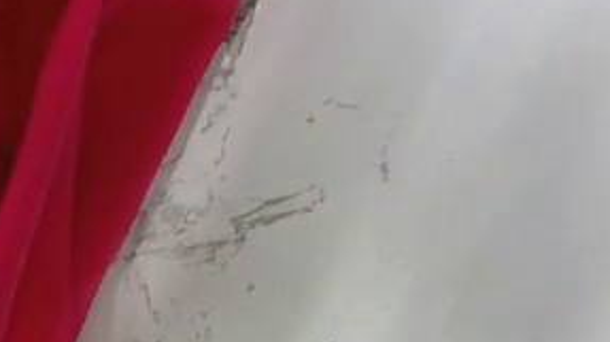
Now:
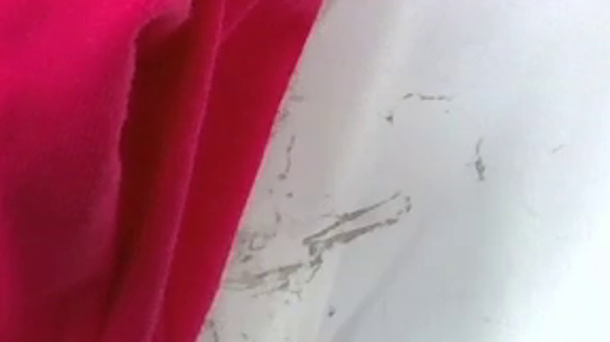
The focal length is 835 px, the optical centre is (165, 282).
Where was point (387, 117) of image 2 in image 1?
[309, 119]
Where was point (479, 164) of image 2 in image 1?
[384, 167]
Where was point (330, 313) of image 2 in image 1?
[250, 287]
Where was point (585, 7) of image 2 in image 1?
[476, 42]
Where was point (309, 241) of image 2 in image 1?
[235, 220]
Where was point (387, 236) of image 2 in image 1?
[303, 223]
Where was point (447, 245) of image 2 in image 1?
[353, 236]
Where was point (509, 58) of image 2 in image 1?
[412, 79]
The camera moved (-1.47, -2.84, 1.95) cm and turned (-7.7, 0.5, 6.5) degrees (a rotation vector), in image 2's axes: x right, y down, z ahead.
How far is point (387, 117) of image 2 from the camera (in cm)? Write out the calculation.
Match in image 1: (309, 119)
Lens distortion: small
With the camera's turn undone = (309, 119) rotated by (7.7, -0.5, -6.5) degrees = (280, -17)
Shift in y = -17 − 117 = -134 px
Pixels from centre = -17 − 282 = -299 px
Depth = (focal length × move down − pixels from centre × move ahead) ÷ shift = (835 × (-2.84) − (-299) × 1.95) ÷ (-134) = (-2371.4 − (-583.05)) ÷ (-134) = -1788.35 ÷ (-134) = 13.3 cm
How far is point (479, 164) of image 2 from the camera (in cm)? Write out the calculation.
Match in image 1: (384, 167)
Lens distortion: small
With the camera's turn undone = (384, 167) rotated by (7.7, -0.5, -6.5) degrees = (361, 26)
Shift in y = 26 − 164 = -138 px
Pixels from centre = 26 − 282 = -256 px
Depth = (focal length × move down − pixels from centre × move ahead) ÷ shift = (835 × (-2.84) − (-256) × 1.95) ÷ (-138) = (-2371.4 − (-499.2)) ÷ (-138) = -1872.2 ÷ (-138) = 13.6 cm
